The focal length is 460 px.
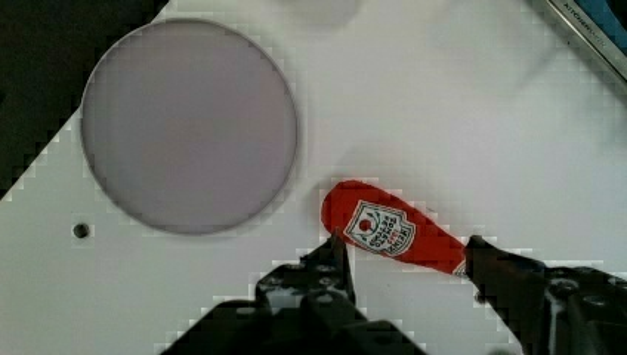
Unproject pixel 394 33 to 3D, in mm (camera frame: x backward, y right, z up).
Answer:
(-536, 86, 164)

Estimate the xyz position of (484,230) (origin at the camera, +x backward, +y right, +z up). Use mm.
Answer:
(-531, 190, -66)

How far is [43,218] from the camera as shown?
51.4cm

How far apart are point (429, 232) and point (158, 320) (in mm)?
320

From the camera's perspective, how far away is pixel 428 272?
1.740ft

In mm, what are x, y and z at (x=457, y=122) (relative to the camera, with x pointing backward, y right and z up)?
(-535, 161, 60)

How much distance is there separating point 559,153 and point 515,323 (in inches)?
17.87

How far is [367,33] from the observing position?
1.752 feet

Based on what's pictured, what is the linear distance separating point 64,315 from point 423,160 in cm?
44.6

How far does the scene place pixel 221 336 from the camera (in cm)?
9.5

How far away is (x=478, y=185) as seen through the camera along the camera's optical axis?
0.533 m

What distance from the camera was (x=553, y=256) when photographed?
1.744 feet

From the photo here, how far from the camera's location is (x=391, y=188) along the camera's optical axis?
1.745ft

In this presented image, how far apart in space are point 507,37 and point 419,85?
119 mm

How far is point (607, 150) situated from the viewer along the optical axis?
53.5cm

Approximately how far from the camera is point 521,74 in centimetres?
53.8

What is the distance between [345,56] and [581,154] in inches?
11.78

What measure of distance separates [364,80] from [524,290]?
16.55 inches
